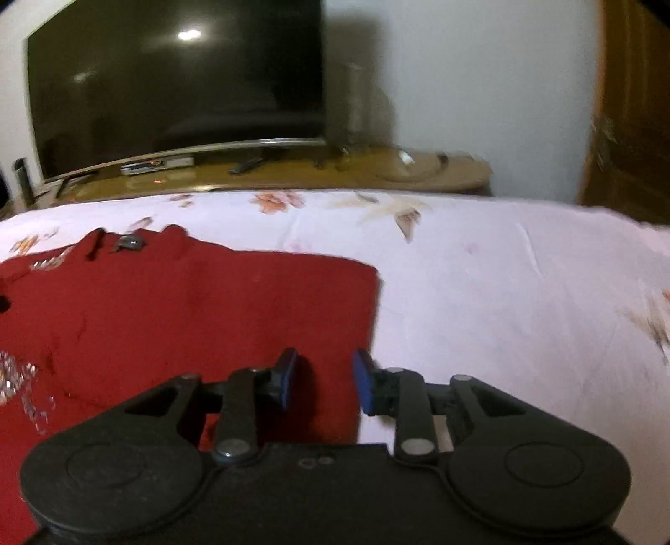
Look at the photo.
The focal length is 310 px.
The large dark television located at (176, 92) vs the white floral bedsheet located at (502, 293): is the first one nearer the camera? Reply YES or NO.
NO
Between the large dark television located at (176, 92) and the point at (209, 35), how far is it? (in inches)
7.6 in
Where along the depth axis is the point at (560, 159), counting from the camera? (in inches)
35.4 in
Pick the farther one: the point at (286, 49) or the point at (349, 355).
the point at (286, 49)
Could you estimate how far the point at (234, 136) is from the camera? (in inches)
30.1 in
